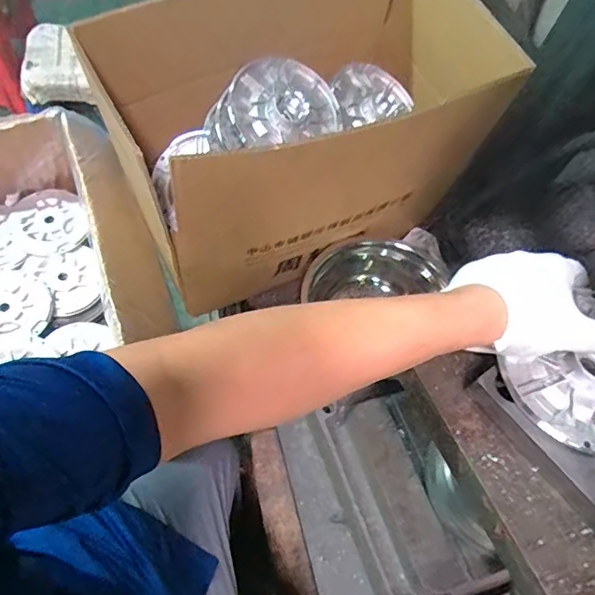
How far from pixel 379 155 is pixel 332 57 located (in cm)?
28.2

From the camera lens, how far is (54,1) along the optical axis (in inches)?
79.84

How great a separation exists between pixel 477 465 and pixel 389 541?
0.274 m

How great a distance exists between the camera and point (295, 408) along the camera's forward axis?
34.8 centimetres

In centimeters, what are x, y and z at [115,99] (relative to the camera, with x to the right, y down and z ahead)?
(-25.5, -26.9, 70.1)

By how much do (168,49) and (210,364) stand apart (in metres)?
0.551

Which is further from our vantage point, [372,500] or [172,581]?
[372,500]

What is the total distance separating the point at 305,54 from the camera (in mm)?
803

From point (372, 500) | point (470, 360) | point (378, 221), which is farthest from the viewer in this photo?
point (378, 221)

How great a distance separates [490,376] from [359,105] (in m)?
0.405

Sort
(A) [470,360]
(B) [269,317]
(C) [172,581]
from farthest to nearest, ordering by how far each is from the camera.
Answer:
(C) [172,581], (A) [470,360], (B) [269,317]

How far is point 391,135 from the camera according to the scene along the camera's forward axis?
59.7cm

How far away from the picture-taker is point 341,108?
0.643 m

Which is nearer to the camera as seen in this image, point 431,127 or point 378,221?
point 431,127

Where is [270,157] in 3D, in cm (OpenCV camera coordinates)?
(-3.1, -14.4, 54.6)

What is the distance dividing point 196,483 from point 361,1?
0.702 meters

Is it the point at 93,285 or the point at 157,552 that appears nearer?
the point at 157,552

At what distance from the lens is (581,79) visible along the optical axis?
717 mm

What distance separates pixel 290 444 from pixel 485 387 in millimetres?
354

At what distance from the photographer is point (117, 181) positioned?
0.764 m

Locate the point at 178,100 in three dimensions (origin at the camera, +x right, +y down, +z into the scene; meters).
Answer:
(-0.181, -0.286, 0.764)

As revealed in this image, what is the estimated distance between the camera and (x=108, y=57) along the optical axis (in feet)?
2.126

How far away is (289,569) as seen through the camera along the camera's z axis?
92.5 cm
